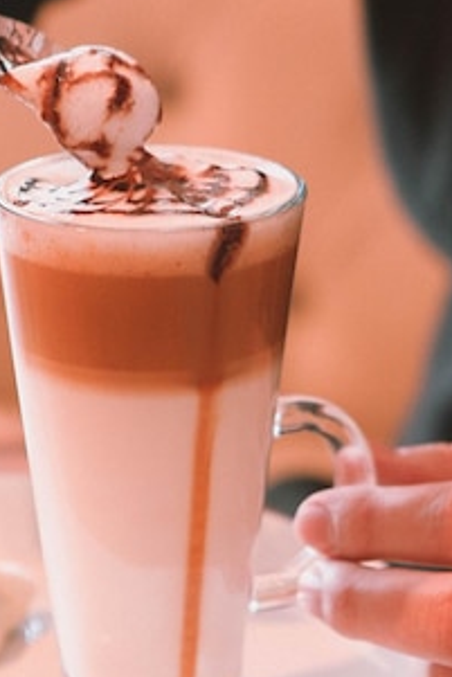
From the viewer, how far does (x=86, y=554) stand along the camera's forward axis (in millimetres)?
486

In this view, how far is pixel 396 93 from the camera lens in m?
0.94

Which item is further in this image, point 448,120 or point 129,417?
point 448,120

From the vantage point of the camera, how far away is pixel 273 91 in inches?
49.8

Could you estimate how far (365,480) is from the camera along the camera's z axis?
53 cm

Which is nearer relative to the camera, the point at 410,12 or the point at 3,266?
the point at 3,266

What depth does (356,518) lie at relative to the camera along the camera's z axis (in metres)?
0.49

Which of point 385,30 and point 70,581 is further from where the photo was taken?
point 385,30

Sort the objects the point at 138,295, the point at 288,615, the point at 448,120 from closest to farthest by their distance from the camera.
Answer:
the point at 138,295 → the point at 288,615 → the point at 448,120

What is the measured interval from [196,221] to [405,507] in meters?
0.12

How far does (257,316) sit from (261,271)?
17mm

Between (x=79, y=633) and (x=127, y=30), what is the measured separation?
87 cm

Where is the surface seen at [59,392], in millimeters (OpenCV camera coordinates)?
(-51, 16, 463)

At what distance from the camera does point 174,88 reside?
1305 millimetres

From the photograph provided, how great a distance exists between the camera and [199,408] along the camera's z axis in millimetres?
460

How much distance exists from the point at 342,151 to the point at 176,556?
833 mm

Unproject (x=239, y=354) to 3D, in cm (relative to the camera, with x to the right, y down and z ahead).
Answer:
(0, 0, 46)

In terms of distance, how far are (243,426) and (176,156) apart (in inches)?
3.8

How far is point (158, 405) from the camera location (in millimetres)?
454

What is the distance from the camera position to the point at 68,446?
470mm

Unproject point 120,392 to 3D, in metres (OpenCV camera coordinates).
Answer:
(-0.03, 0.02, 0.45)

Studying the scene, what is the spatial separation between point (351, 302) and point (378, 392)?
0.09m

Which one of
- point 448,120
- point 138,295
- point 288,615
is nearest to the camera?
point 138,295
